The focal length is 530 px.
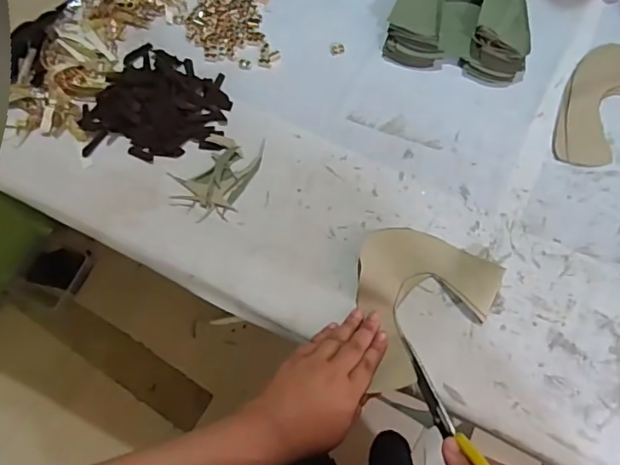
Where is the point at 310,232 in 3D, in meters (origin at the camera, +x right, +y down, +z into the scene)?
(0.001, -0.001, 0.600)

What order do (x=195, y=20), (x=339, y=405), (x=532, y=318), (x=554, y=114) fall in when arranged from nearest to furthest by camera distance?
(x=339, y=405) < (x=532, y=318) < (x=554, y=114) < (x=195, y=20)

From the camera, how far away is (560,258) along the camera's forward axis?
56.9cm

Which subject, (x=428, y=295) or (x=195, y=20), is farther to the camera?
(x=195, y=20)

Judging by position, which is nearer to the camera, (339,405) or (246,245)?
(339,405)

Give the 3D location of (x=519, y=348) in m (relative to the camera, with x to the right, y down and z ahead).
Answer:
(0.220, 0.121, 0.551)

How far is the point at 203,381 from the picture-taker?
1.336m

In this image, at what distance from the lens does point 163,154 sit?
2.076ft

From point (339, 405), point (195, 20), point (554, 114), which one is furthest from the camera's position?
point (195, 20)

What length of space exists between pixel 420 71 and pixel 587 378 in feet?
1.302

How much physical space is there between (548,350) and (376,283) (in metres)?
0.192

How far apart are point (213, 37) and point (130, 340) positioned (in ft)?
3.056

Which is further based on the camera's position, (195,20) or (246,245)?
(195,20)

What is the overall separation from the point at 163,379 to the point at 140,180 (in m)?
0.833

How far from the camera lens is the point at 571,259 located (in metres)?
0.568

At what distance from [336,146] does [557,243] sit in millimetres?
275

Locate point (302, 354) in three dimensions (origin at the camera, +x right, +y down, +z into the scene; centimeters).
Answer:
(-0.6, 11.8, 52.4)

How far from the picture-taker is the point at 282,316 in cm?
57.8

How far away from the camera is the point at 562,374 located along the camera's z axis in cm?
53.9

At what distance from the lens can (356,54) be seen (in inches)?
25.82

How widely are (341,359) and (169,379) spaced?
0.921 m

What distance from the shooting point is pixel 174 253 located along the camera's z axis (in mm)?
597

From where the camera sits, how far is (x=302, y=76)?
655 millimetres
